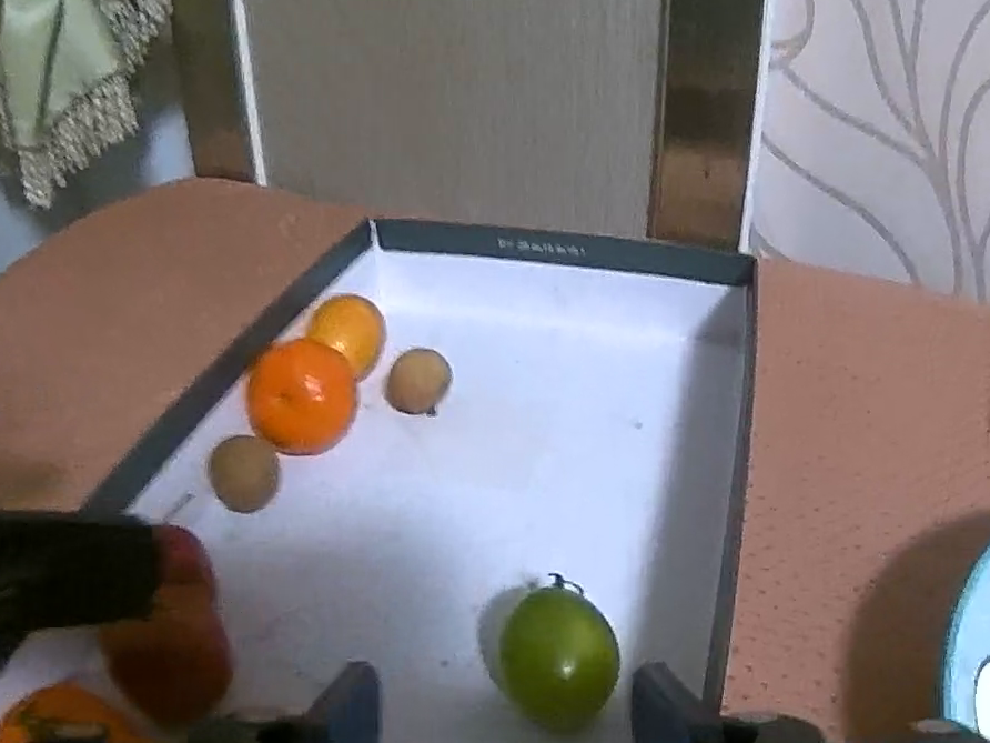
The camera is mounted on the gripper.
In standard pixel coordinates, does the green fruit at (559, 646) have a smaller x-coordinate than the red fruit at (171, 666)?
No
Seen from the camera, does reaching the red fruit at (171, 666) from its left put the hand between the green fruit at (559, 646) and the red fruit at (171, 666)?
No
